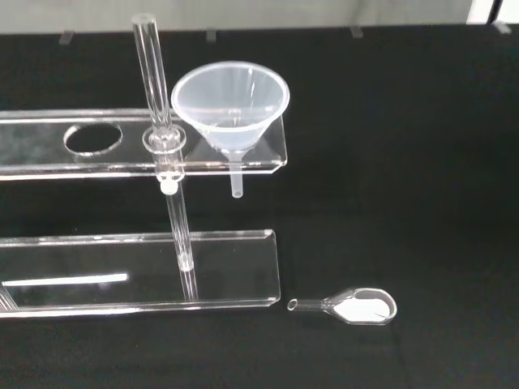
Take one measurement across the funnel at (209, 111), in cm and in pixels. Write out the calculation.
Real size: about 7.8 cm
Opposite edges: (171, 92), (260, 137)
Size in the image = sqrt((260 - 171)^2 + (137 - 92)^2) = 100 px
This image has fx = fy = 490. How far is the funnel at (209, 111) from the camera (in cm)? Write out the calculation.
Distance = focal length * real size / size in the image = 490 * 7.8 / 100 = 38.2 cm
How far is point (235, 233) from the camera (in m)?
0.575
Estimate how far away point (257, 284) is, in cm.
52.5
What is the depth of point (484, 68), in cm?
84.4
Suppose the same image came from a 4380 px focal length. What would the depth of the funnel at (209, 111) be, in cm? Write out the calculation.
Distance = focal length * real size / size in the image = 4380 * 7.8 / 100 = 341.6 cm
